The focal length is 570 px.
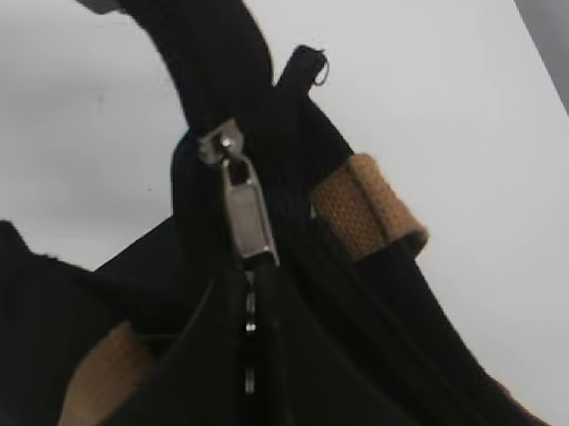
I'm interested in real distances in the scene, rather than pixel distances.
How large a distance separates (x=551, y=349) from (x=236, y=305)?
1.121ft

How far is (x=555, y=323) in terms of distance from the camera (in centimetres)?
39.1

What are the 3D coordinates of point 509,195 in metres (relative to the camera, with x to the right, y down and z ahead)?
(0.166, -0.013, 0.431)

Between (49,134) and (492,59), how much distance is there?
0.36 metres

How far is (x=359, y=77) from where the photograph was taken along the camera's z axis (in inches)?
17.32

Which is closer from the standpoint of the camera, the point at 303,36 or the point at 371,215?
the point at 371,215

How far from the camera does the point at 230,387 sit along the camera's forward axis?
7.8 cm

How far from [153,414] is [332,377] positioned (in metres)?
0.03

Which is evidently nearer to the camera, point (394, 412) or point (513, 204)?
point (394, 412)

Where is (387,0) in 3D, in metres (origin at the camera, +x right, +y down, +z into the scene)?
(0.087, -0.180, 0.484)

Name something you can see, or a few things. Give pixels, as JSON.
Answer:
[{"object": "zipper", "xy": [250, 222]}]

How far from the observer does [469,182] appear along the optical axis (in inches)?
16.76

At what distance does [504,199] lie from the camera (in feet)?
1.41

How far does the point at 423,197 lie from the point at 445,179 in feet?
0.09

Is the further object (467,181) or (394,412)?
(467,181)

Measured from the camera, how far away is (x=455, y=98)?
459 millimetres

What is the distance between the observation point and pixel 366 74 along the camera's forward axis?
443mm

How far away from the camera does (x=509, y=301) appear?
390 mm
